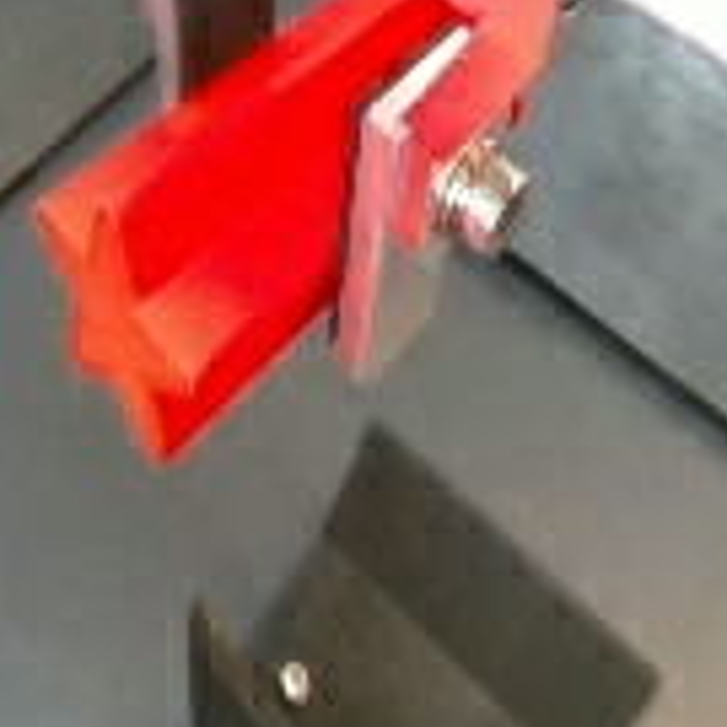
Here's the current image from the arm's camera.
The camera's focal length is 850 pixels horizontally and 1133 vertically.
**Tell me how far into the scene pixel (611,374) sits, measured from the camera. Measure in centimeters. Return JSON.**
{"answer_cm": 40.3}

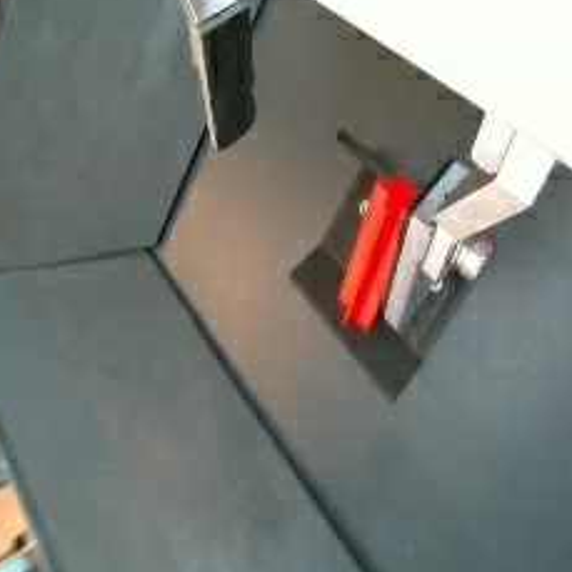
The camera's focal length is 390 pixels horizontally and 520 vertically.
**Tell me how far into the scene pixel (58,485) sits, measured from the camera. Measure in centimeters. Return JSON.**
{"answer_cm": 37.4}

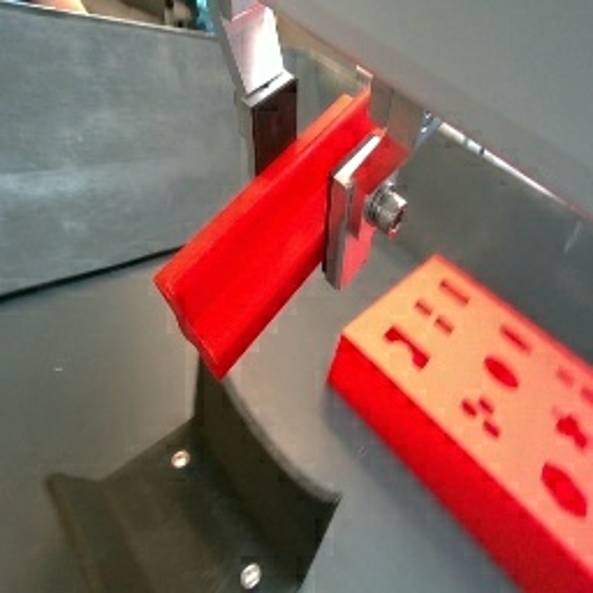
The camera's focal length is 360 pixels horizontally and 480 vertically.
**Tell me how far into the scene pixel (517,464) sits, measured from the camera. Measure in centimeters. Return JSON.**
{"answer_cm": 27.8}

